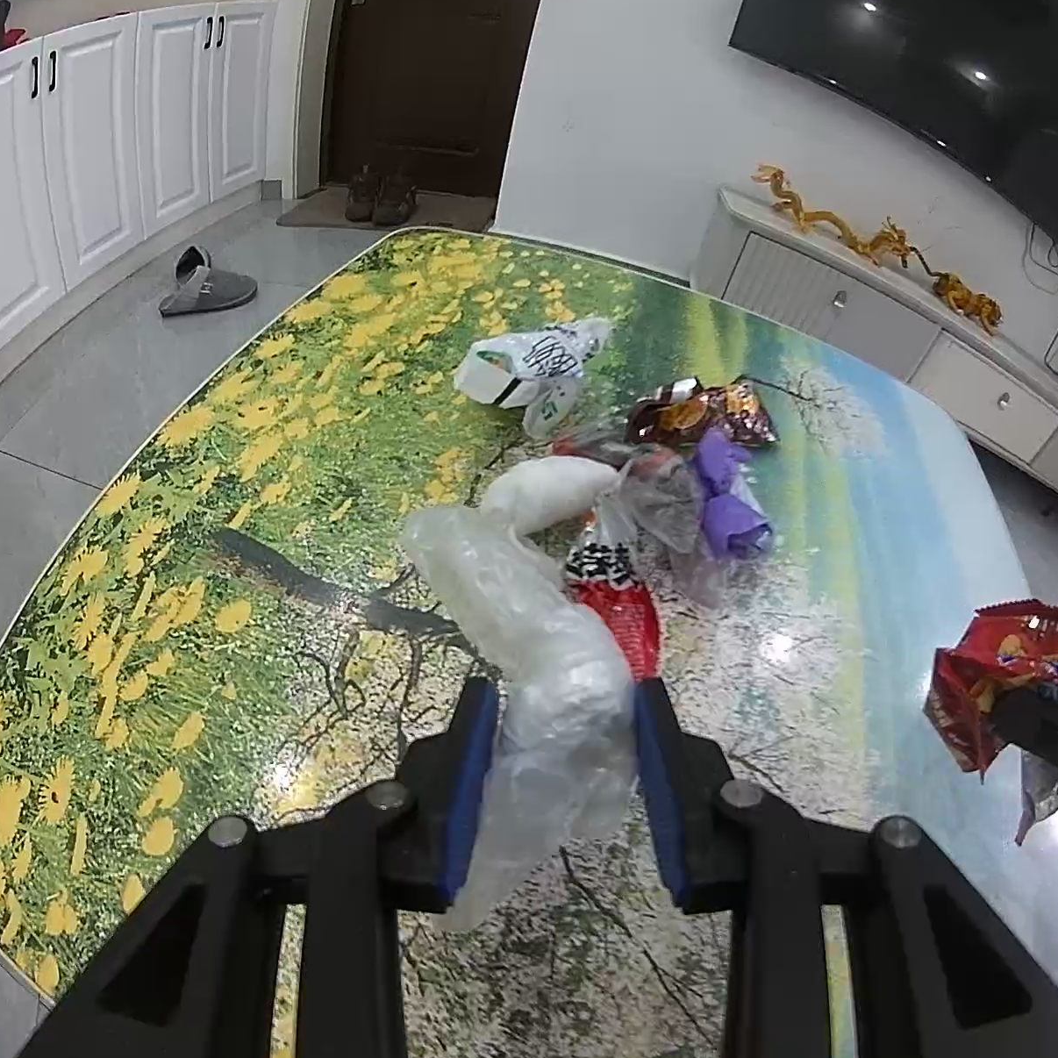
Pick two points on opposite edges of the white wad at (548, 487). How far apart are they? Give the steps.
Actual size ≈ 2.7 cm
Edge pixels: (538, 459), (561, 521)
Size in pixels = √((561 − 538)² + (521 − 459)²) = 66 px
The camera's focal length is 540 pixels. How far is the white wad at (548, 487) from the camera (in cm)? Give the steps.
Depth = focal length × actual size / size in pixels = 540 × 2.7 / 66 = 22.1 cm
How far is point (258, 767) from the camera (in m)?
0.151
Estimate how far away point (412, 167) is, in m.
1.743
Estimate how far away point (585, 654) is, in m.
0.115
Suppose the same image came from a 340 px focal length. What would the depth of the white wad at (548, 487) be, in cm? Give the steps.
Depth = focal length × actual size / size in pixels = 340 × 2.7 / 66 = 13.9 cm
